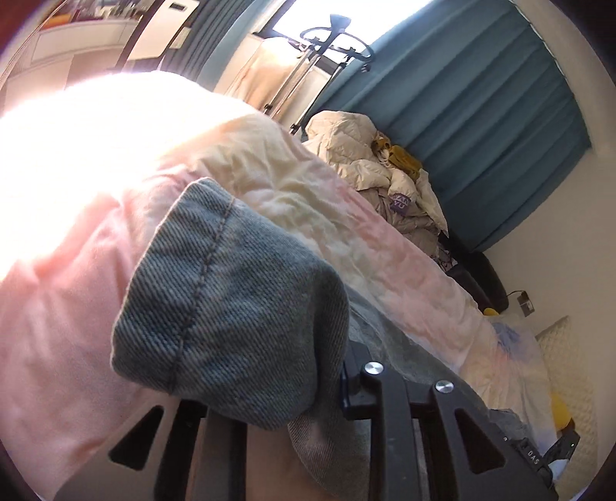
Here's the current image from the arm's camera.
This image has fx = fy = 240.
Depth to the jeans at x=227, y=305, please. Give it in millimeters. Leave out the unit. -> 64
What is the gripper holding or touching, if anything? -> A blue denim garment
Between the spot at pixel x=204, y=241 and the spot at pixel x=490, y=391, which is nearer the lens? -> spot at pixel x=204, y=241
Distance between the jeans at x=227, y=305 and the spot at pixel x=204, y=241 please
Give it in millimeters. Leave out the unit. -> 21
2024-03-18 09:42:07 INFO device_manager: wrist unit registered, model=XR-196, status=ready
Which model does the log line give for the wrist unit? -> The log line gives the model as XR-196.
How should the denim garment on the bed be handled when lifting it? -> Grip a thick folded part of the fabric firmly and lift slowly so it doesn't slip or snag.
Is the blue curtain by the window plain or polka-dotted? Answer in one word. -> Plain
